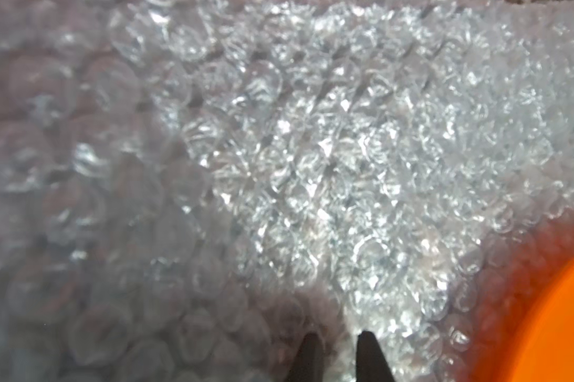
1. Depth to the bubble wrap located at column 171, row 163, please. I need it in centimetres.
8.8
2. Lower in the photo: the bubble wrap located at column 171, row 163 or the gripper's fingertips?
the gripper's fingertips
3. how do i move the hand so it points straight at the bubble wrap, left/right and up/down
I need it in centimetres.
4.1 left; 4.5 up
